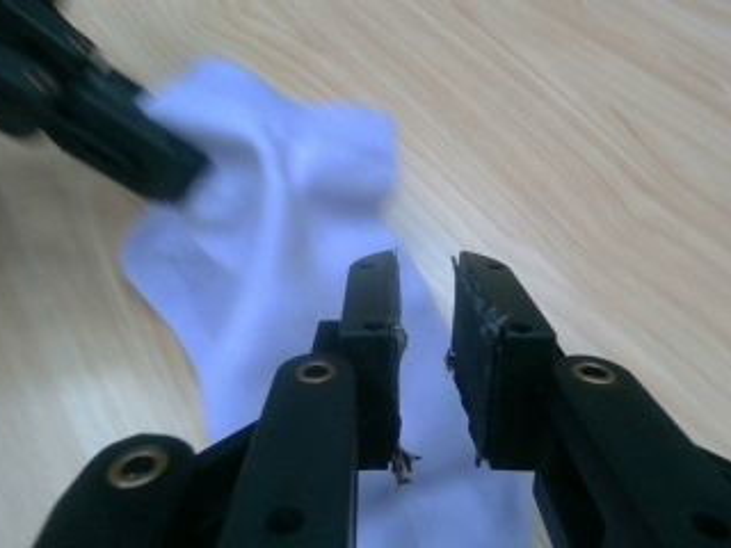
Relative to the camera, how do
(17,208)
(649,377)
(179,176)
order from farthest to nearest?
(17,208) > (649,377) > (179,176)

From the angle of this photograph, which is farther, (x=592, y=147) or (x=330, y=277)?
(x=592, y=147)

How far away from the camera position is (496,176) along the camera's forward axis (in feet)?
0.73

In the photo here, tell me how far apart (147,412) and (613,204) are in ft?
0.66

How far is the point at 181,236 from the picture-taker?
197mm

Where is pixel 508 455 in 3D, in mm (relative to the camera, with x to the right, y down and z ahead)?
(22, 28, 75)

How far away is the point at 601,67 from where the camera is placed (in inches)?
10.31

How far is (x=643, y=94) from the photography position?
9.84 inches

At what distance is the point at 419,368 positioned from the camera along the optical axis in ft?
0.56

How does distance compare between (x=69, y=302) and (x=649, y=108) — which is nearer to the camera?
(x=69, y=302)

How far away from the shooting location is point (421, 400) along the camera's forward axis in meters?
0.16

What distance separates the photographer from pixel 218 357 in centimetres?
17.2

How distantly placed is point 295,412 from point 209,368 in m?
0.12

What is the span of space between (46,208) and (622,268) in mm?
244

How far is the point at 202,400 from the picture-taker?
0.17 metres

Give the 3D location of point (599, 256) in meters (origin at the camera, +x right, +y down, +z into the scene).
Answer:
(0.095, -0.007, 0.199)

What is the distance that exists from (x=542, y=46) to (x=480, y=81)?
0.156 ft

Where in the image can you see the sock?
(270, 229)
